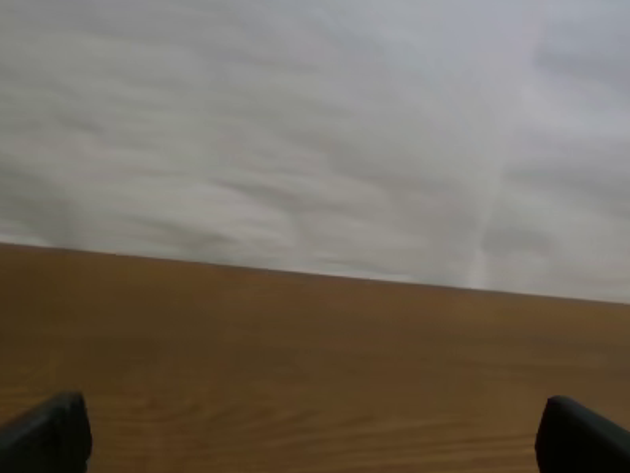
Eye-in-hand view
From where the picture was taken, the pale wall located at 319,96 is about 591 millimetres away.
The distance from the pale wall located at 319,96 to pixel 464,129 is 177 millimetres.
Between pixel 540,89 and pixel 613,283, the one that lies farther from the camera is pixel 613,283.
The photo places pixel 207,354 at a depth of 497 millimetres.
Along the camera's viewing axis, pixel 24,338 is 482 millimetres out.
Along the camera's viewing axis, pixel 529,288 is 710 millimetres out.
